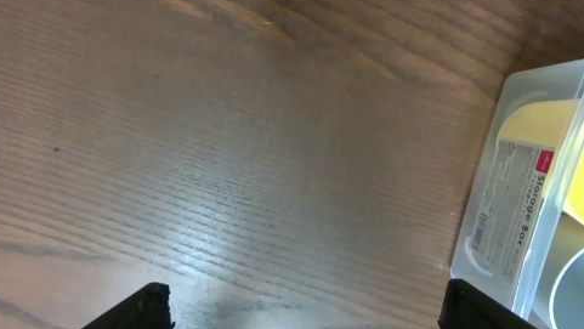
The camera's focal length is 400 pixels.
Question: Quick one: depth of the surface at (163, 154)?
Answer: about 0.276 m

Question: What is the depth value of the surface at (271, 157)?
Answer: about 0.281 m

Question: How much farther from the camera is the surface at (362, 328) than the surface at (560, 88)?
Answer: about 0.096 m

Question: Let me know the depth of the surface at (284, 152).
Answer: about 0.281 m

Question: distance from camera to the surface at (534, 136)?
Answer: about 0.226 m

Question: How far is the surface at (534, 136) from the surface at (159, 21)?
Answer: about 0.244 m

